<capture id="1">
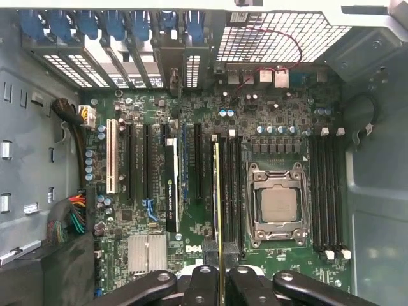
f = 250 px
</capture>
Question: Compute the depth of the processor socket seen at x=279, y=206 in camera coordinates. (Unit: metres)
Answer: 0.304 m

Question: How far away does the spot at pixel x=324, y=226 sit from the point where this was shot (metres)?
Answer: 0.311 m

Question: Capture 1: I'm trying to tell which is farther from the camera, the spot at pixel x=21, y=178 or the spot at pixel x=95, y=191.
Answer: the spot at pixel x=95, y=191

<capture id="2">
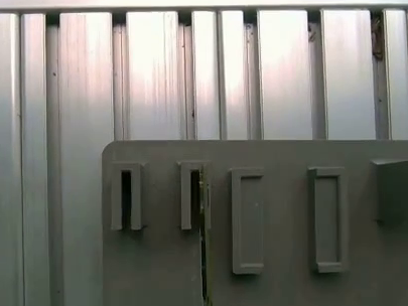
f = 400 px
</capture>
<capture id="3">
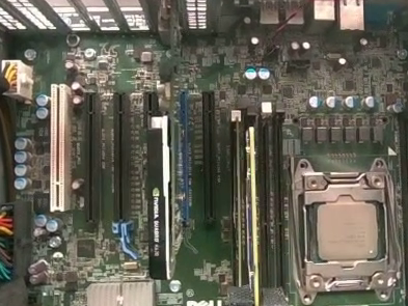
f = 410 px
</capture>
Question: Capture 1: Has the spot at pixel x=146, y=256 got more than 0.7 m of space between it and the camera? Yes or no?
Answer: no

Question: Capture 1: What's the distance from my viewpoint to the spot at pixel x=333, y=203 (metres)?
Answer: 0.315 m

